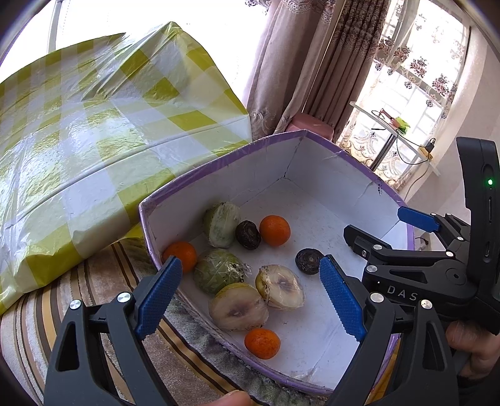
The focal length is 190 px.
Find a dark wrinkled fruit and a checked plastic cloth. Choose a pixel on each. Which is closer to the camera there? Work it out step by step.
Dark wrinkled fruit: pixel (247, 233), depth ≈ 25.6 cm
Checked plastic cloth: pixel (105, 119), depth ≈ 21.6 cm
Depths: 21.6 < 25.6
Closer: checked plastic cloth
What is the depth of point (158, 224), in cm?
17.5
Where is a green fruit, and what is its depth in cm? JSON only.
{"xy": [217, 268], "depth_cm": 20.3}
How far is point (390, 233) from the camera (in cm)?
28.4
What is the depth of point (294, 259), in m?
0.273
